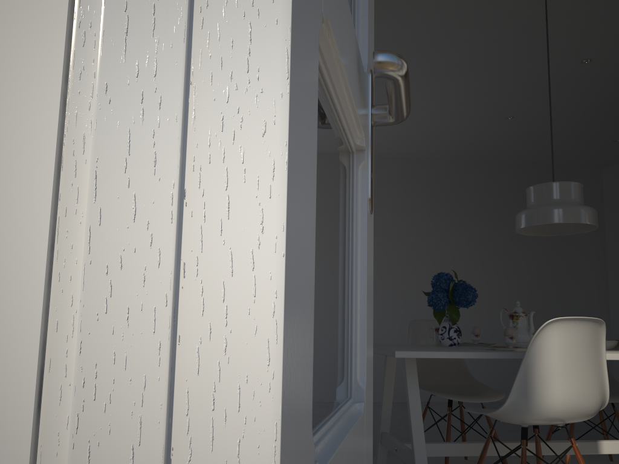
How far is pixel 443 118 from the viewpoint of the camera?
15.4 ft

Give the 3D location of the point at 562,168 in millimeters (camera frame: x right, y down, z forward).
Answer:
(2855, -956, 6046)

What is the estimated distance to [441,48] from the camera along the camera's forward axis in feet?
11.5

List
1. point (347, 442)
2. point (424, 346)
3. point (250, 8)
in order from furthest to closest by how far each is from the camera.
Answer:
point (424, 346) > point (347, 442) > point (250, 8)

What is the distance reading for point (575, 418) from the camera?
1.95 metres

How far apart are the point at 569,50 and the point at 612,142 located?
6.95 feet

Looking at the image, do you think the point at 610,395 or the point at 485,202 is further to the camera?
the point at 485,202

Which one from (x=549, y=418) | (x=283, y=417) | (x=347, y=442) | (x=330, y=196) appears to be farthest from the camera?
(x=330, y=196)

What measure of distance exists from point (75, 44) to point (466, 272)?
583 cm

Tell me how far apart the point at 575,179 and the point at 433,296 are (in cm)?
439

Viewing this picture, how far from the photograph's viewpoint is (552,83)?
3.99 m

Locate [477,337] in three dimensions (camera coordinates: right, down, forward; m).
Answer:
(0.88, 0.44, 2.80)

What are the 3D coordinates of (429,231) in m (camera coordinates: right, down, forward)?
(1.28, -0.23, 5.72)

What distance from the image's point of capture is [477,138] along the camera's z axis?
17.0 ft

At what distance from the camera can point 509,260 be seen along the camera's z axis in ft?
19.1

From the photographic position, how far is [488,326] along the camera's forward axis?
5681mm

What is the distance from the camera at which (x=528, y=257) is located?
5.85m

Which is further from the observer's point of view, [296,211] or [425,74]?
[425,74]

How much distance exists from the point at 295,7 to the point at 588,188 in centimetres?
658

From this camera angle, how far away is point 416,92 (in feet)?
13.7

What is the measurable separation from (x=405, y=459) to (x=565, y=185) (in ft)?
4.87

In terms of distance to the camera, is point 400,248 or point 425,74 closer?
point 425,74

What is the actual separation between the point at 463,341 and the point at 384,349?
3.69m
